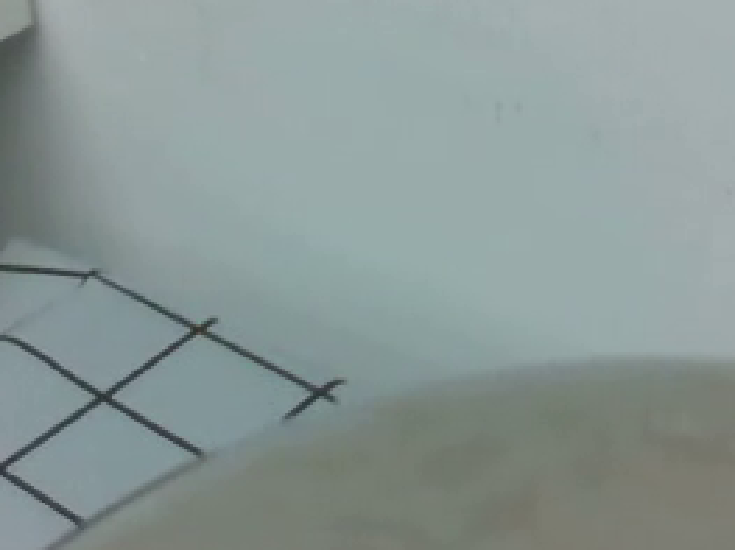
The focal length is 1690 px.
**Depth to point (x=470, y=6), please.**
42.7 centimetres

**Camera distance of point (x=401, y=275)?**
48.6 centimetres

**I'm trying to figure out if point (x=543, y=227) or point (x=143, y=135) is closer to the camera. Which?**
point (x=543, y=227)

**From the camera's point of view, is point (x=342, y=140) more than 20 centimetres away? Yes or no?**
yes

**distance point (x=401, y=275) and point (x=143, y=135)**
10.0 centimetres

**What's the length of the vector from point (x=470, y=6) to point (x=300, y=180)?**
9.0 centimetres

